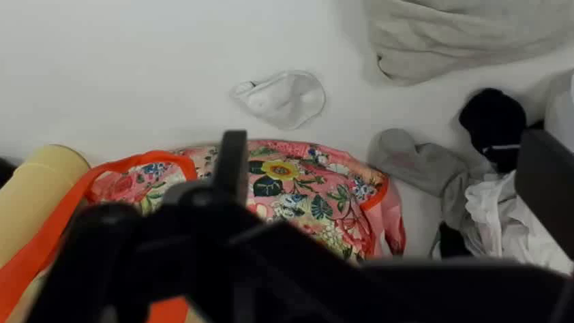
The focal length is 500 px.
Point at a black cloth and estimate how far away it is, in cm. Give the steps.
Position in the image: (493, 114)
Endpoints: (476, 148), (521, 107)
Size in pixels = sqrt((521 - 476)^2 + (148 - 107)^2) = 61 px
True size ≈ 6.8 cm
Distance from the camera = focal length * true size / size in pixels = 500 * 6.8 / 61 = 55.7 cm
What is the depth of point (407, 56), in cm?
53.7
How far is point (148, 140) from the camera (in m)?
0.691
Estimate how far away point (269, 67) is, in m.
0.602
